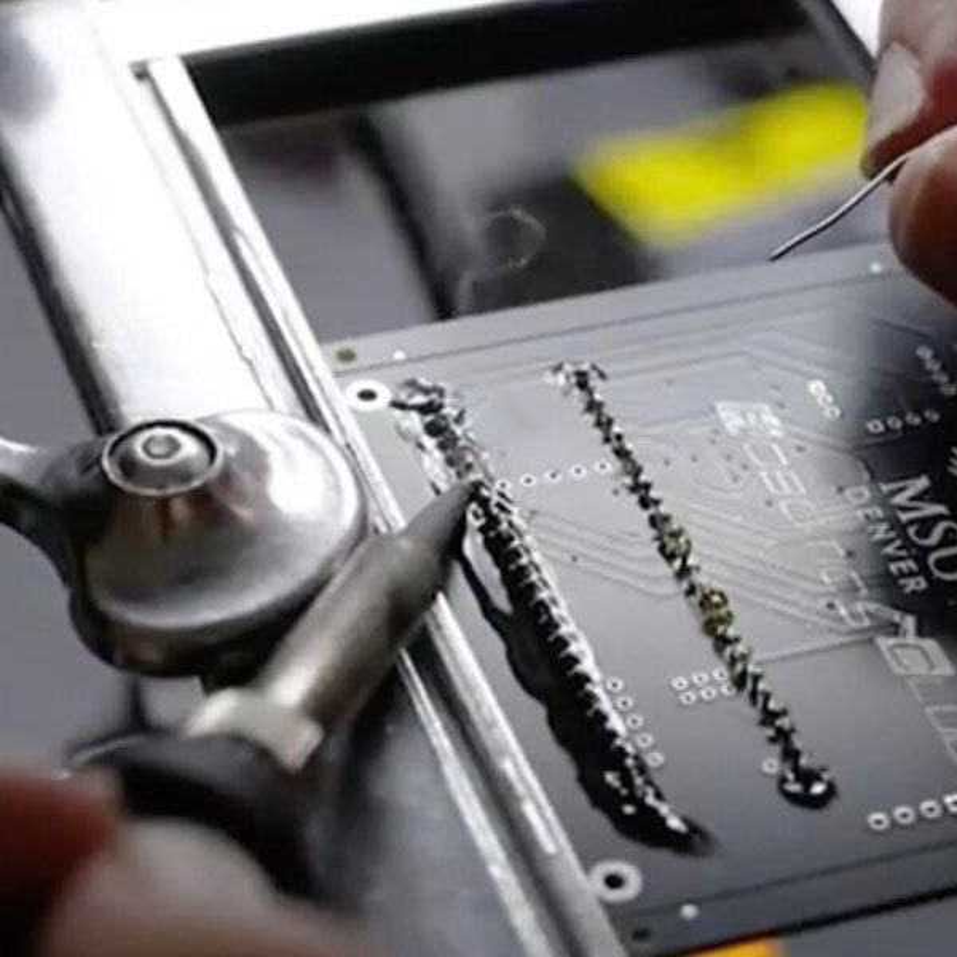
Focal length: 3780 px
Between the thin solder wire at column 842, row 209 and the black plastic handle at column 219, row 798, the distance is 127mm.
In this photo, of the black plastic handle at column 219, row 798 and the thin solder wire at column 842, row 209, the more distant one is the thin solder wire.
The z-distance from the camera to the point at column 402, row 621 is 336mm.
The camera depth at the point at column 375, row 74 is 426mm.
The straight-line distance between the point at column 675, row 630 and the point at column 375, row 74 is 104mm.
